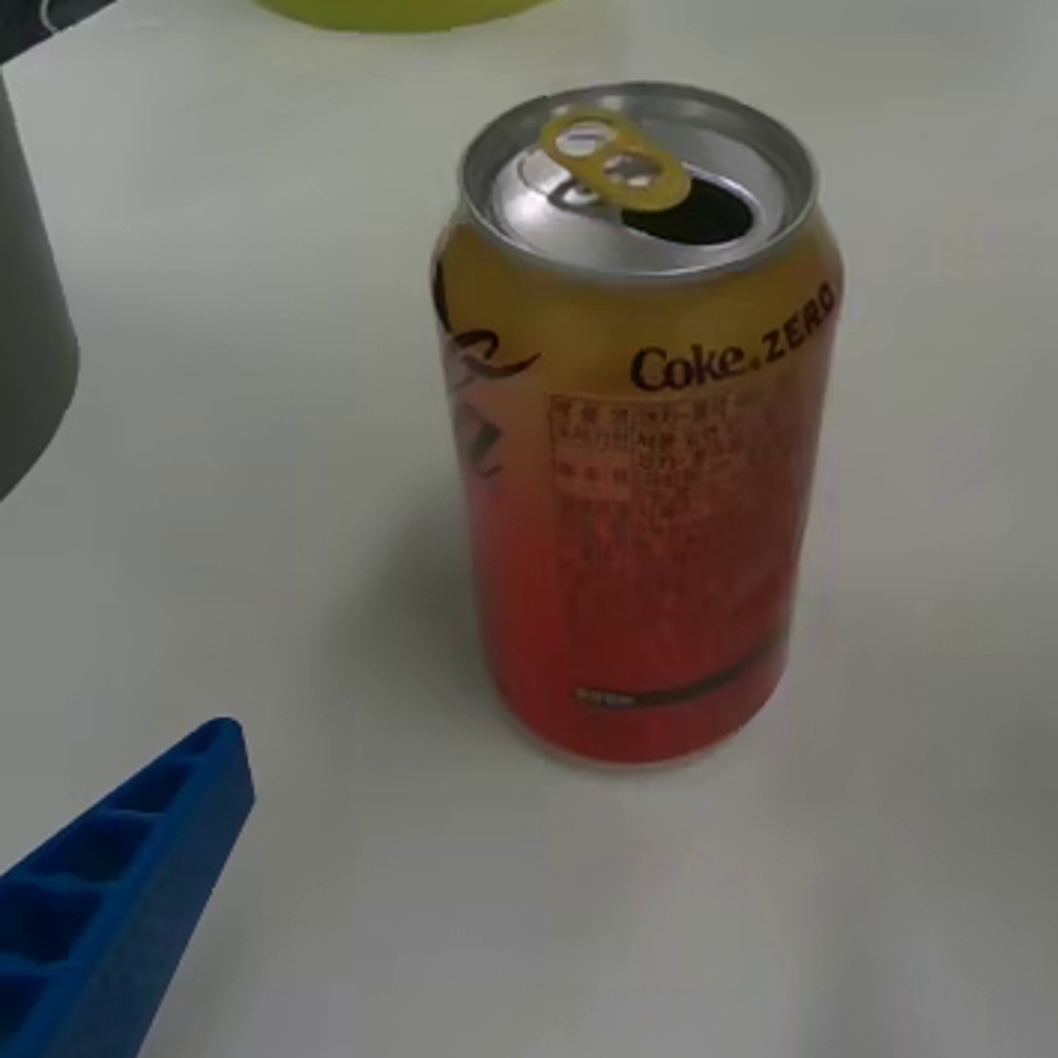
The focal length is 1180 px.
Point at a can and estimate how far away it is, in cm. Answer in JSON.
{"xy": [638, 339], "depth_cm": 16.3}
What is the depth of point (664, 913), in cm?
21.9
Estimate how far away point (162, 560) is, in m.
0.278
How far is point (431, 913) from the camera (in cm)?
21.8
